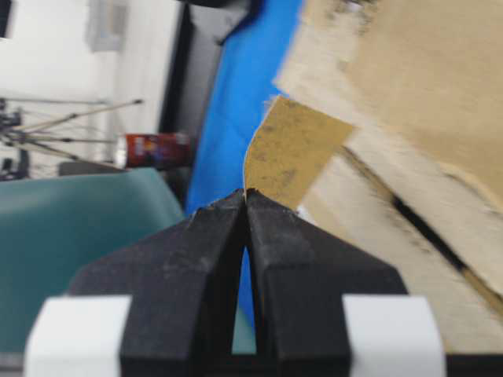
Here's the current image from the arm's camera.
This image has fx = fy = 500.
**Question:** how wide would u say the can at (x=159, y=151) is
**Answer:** 5.5 centimetres.

